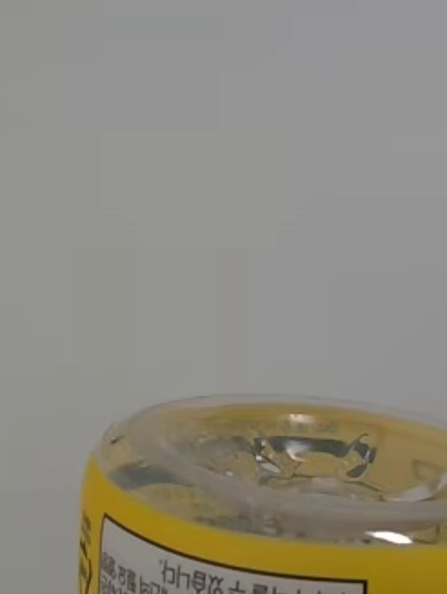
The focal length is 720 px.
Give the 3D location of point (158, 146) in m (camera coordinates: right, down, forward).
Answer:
(-0.024, -0.058, 0.288)

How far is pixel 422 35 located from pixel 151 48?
13.4 cm

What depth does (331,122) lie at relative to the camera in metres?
0.316

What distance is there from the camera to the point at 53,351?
27.1 cm

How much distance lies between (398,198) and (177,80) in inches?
4.47

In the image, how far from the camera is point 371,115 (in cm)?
32.4

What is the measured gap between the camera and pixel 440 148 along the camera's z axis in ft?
1.126

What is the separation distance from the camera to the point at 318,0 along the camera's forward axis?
12.39 inches

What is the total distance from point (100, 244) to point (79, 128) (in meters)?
0.043

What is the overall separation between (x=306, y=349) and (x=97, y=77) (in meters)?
0.138

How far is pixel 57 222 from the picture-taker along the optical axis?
0.898 feet

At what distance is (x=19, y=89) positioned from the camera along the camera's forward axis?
270 mm

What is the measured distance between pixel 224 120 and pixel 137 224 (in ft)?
0.185

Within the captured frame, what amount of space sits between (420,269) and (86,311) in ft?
0.522

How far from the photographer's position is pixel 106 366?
0.279 metres

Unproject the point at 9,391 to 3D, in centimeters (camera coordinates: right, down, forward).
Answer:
(-7.7, 3.5, 26.5)

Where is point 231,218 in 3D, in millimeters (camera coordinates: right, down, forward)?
(4, -32, 301)

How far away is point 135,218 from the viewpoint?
0.934ft
